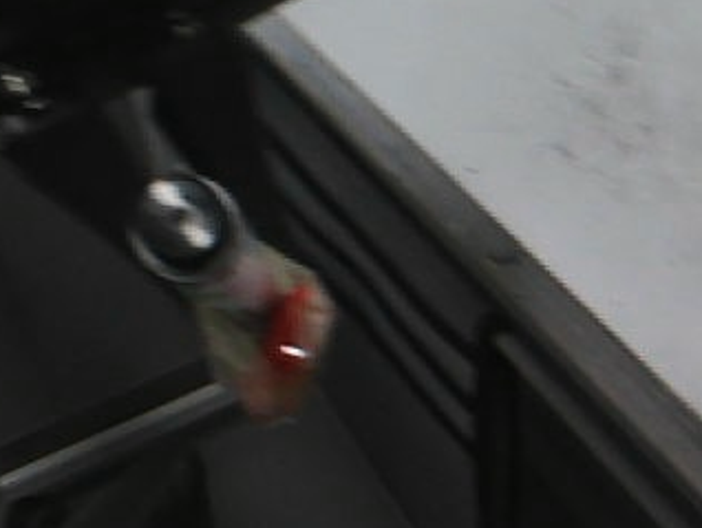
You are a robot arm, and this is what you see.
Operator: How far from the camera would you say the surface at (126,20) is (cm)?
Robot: Estimated at 24.3cm.
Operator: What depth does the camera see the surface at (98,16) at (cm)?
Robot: I'd say 24.0cm.
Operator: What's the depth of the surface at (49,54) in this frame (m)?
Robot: Maybe 0.238m.
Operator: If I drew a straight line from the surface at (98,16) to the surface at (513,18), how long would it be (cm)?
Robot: Roughly 22.1cm in a straight line.
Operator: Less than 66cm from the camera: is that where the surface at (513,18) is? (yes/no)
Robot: yes
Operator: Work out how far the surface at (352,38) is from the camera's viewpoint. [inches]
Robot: 19.6in or so.
